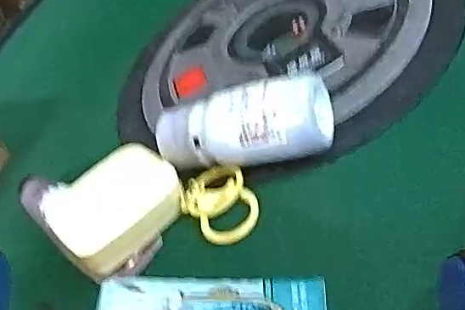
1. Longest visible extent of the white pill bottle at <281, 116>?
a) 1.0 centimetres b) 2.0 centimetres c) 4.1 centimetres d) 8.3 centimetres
d)
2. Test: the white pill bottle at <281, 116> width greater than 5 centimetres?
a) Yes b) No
b)
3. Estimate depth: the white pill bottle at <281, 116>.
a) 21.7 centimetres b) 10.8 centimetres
a)
